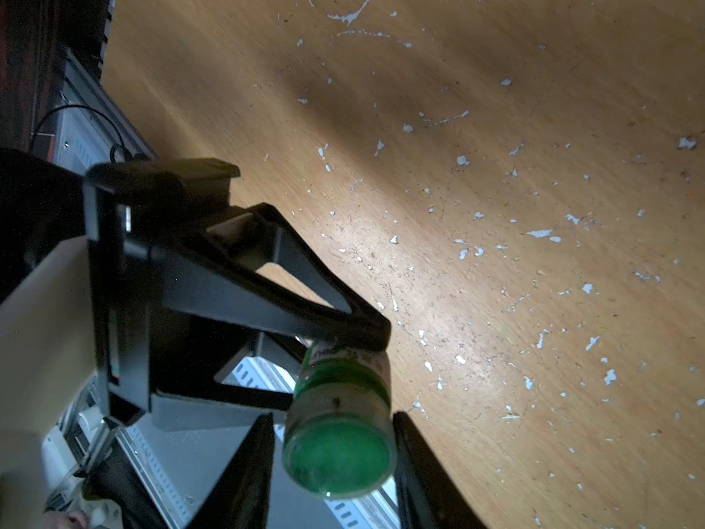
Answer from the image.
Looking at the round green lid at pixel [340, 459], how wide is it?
approx. 3 cm

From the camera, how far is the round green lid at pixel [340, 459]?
approx. 8 cm

